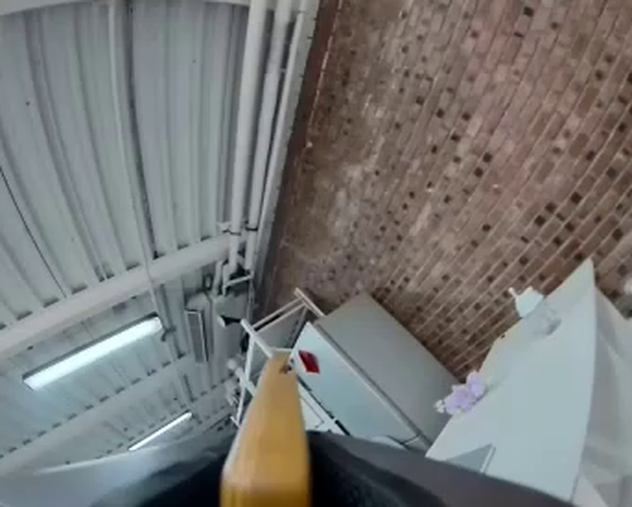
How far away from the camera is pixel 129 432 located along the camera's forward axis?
3.370 metres

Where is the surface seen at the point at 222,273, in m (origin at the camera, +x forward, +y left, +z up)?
(2.725, 0.956, -0.197)

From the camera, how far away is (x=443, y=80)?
4.211ft

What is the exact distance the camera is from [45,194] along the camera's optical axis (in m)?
1.238

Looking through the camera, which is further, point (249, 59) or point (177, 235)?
point (177, 235)

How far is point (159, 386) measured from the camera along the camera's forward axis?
312.1 cm

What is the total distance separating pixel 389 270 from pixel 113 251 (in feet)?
6.810

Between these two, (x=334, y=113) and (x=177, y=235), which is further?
(x=177, y=235)

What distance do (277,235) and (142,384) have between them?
2.664 metres

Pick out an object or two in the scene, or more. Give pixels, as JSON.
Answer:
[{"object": "calculator", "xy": [271, 445]}]

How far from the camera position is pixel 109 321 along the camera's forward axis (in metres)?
2.161

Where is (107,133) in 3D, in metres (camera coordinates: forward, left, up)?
(1.371, 1.224, 0.771)

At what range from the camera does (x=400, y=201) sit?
66.77 inches

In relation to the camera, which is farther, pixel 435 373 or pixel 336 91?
pixel 336 91

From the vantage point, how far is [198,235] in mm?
2391

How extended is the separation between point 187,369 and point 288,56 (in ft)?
12.362

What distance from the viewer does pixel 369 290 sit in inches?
82.75

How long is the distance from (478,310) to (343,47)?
1.780 metres
